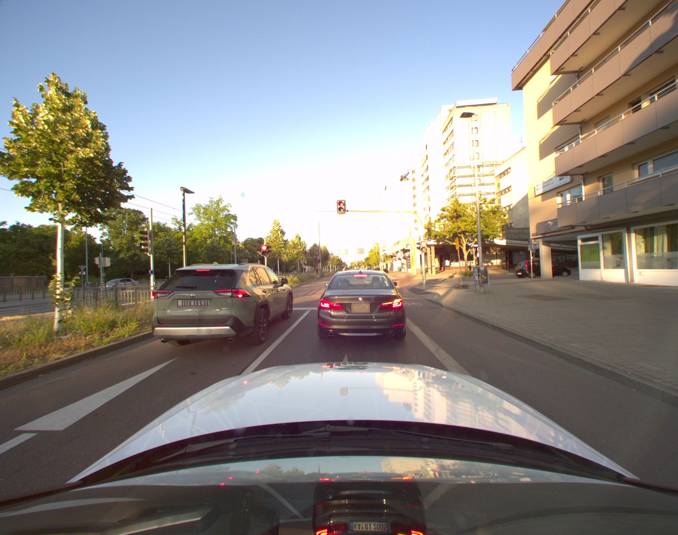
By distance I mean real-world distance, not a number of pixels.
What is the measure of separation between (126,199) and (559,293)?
49.9ft

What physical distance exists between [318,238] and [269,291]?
130 feet

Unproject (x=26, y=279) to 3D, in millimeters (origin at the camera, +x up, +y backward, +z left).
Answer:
(-1636, -31281, 39133)

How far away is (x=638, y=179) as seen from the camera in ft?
37.0

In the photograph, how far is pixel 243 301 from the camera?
4559 mm

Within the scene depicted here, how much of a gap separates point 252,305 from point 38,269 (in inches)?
1873

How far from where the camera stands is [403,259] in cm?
6226

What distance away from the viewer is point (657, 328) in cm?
486

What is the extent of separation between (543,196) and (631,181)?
548 cm

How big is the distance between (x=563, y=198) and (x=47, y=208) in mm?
23086

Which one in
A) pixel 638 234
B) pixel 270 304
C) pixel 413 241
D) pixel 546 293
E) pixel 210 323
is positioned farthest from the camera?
pixel 413 241

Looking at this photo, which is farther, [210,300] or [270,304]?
[270,304]

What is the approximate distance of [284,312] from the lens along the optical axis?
7638 millimetres

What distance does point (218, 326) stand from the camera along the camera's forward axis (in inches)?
170

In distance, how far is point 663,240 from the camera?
1090 cm

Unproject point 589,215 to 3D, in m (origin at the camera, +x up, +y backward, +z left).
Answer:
(2.35, -11.92, -11.55)

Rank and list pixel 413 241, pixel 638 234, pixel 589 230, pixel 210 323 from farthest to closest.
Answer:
pixel 413 241 → pixel 589 230 → pixel 638 234 → pixel 210 323

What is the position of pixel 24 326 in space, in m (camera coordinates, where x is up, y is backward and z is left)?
(-1.61, -6.79, 8.53)

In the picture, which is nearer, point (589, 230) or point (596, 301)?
point (596, 301)

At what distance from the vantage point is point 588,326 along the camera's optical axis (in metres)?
5.31

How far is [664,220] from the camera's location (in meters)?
10.5

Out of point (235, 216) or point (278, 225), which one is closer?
point (278, 225)

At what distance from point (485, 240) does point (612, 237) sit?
21829 mm
